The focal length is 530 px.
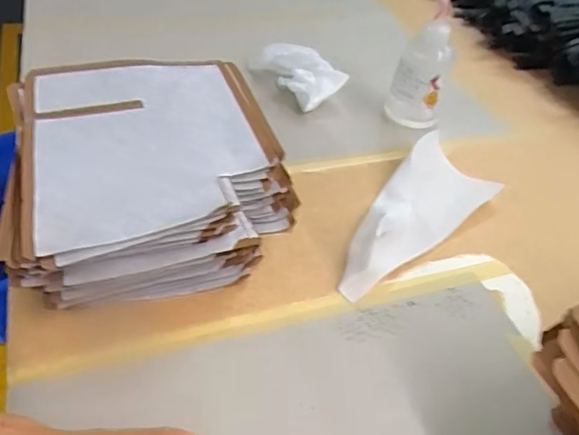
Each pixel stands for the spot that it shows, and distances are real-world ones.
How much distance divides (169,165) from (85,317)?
13.3 centimetres

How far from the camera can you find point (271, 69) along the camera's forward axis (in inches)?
25.71

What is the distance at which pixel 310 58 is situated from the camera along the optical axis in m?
0.630

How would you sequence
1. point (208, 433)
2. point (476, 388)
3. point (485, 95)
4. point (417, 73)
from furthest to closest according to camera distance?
point (485, 95), point (417, 73), point (476, 388), point (208, 433)

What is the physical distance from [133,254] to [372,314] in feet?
0.614

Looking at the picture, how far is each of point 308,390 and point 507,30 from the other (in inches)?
23.54

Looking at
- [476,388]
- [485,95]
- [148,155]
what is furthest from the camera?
[485,95]

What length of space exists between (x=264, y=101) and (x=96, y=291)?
32.9 cm

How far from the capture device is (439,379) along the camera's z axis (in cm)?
38.2

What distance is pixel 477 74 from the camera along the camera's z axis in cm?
68.5

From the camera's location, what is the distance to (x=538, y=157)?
58.5 centimetres

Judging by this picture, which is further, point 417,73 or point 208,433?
point 417,73

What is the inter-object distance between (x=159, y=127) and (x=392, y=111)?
299mm

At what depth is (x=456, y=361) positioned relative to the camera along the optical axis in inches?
15.40

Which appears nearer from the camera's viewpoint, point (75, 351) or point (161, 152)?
point (75, 351)

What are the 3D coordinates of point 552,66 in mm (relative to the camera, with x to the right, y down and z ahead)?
(371, -213, 728)

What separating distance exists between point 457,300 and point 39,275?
0.321m

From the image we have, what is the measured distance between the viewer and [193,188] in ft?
1.354

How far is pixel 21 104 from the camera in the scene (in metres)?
0.480

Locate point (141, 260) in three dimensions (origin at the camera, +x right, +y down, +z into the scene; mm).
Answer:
(-107, 31, 385)

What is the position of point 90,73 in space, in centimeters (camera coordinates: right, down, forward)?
(-19.6, -14.2, 51.9)

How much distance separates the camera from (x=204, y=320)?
1.308ft
